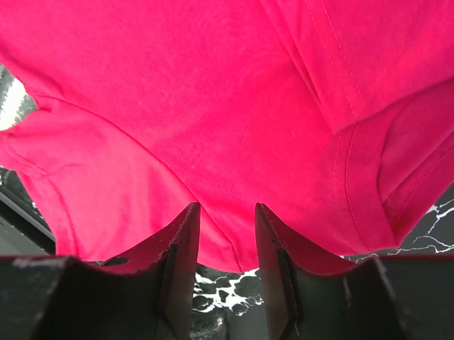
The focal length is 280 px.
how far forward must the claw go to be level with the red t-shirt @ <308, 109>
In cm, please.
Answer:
5.5 cm
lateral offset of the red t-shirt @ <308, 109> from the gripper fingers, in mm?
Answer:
right by 49 mm
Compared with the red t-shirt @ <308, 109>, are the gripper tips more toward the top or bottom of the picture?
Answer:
bottom
